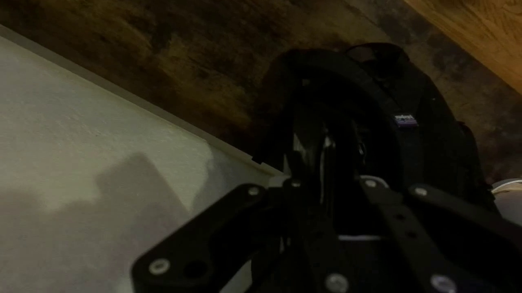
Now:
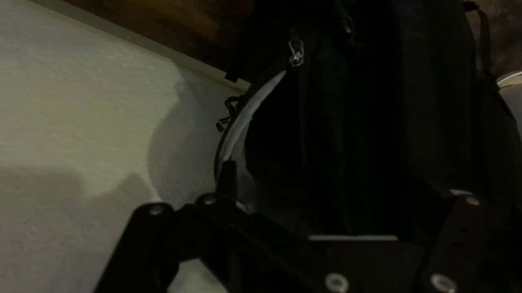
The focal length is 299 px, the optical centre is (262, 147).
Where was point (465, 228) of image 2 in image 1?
on the gripper
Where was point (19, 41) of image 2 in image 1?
[98, 127]
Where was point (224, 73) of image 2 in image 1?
[251, 156]
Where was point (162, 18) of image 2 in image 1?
[207, 110]
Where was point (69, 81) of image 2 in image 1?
[132, 165]
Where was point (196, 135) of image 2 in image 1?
hidden
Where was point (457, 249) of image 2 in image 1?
on the gripper
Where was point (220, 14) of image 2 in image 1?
[255, 111]
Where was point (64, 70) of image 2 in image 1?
[128, 154]
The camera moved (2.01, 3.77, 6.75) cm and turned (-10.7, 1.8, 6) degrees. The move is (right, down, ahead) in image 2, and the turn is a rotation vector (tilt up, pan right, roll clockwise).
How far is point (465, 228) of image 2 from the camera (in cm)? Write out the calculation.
In image 1: it moves with the camera, so can't triangulate
Depth ~ 9.2 cm
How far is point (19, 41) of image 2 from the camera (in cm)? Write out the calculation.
In image 1: (98, 127)
Lens distortion: small
With the camera's turn undone = (98, 127) rotated by (10.7, -1.8, -6) degrees = (77, 88)
Parallax in x = 77 - 19 = 58 px
Pixels from centre = 77 - 262 = -185 px
Depth = (focal length * move right - pixels from centre * move ahead) / parallax = (299 * 2.01 - (-185) * 6.75) / 58 = (600.99 - (-1248.75)) / 58 = 1849.74 / 58 = 31.9 cm
